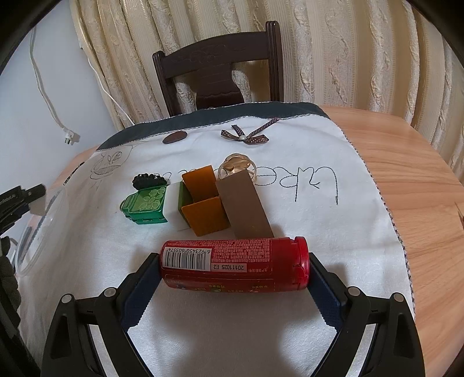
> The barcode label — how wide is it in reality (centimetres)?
approx. 1.3 cm
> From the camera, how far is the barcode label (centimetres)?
approx. 9.9 cm
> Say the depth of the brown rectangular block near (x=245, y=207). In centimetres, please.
approx. 12.8 cm
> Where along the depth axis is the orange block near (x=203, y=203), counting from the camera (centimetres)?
approx. 12.8 cm
